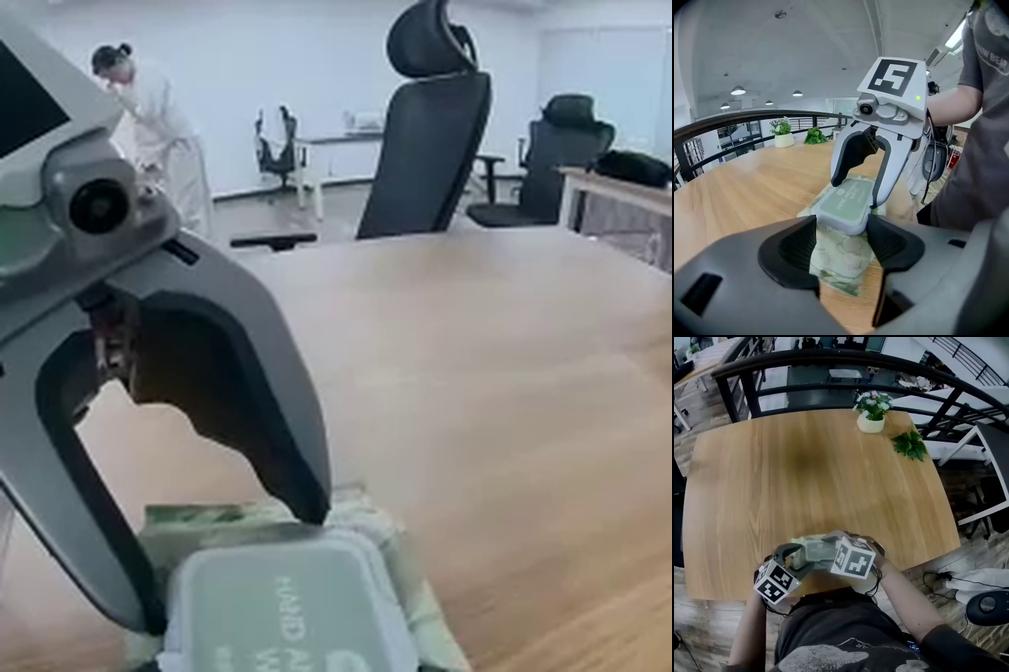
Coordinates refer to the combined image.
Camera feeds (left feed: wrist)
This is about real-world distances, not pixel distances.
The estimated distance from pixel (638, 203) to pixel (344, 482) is 75.7 in.
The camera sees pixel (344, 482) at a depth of 9.3 in.
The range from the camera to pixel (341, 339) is 15.5 in.
